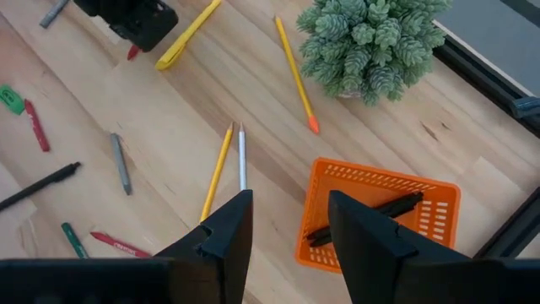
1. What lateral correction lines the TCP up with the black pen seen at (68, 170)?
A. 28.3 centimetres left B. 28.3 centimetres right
A
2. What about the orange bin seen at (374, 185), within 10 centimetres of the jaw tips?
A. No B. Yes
A
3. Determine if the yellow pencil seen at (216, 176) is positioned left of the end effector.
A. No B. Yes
B
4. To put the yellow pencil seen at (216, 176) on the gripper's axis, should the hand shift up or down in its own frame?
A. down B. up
A
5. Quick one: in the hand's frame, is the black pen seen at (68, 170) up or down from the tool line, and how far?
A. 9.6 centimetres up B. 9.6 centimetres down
B
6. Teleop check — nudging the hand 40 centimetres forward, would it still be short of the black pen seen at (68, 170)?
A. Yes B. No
B
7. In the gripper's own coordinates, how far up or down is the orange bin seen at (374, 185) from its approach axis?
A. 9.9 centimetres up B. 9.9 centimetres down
B
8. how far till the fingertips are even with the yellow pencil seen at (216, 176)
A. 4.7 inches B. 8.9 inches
B
